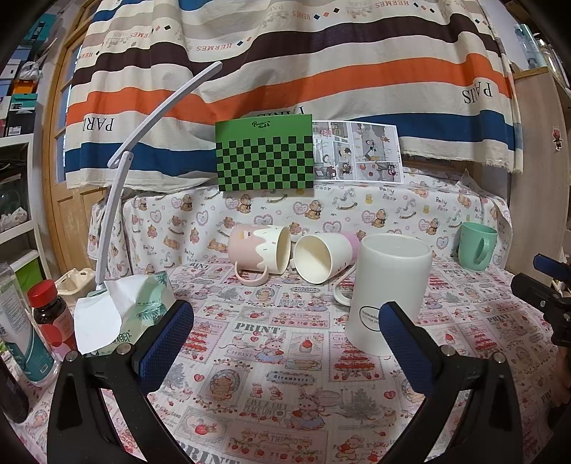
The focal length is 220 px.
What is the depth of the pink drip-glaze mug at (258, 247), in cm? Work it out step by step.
Actual size ~ 9.9 cm
Edge pixels: (257, 285), (260, 225)
Apparent size = sqrt((260 - 257)**2 + (285 - 225)**2) = 60 px
Distance = focal length * actual size / apparent size = 220 * 9.9 / 60 = 36.3 cm
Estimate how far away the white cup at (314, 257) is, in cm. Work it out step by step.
Actual size ~ 10.3 cm
Edge pixels: (296, 268), (349, 238)
Apparent size = sqrt((349 - 296)**2 + (268 - 238)**2) = 61 px
Distance = focal length * actual size / apparent size = 220 * 10.3 / 61 = 37.1 cm
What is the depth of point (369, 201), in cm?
38.9
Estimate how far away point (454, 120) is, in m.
0.330
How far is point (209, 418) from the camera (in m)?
0.126
